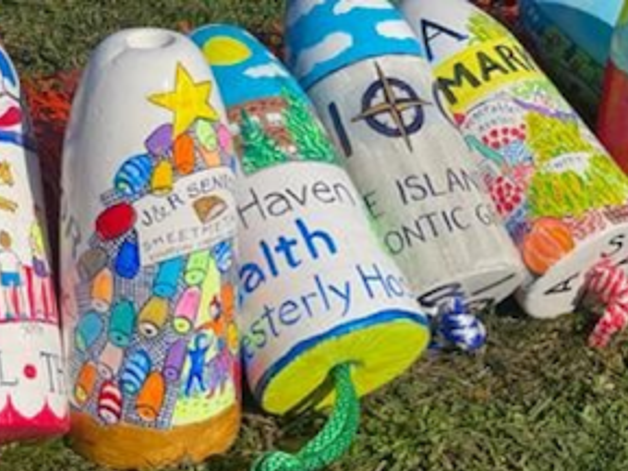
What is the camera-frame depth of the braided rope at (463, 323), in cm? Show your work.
Edge pixels: (460, 295), (460, 351)
Actual size parallel to the image plane ≈ 9.7 cm
Size in pixels = 351 − 295 = 56 px
Focal length ≈ 1740 px
Depth = focal length × actual size ÷ size in pixels = 1740 × 9.7 ÷ 56 = 301.4 cm
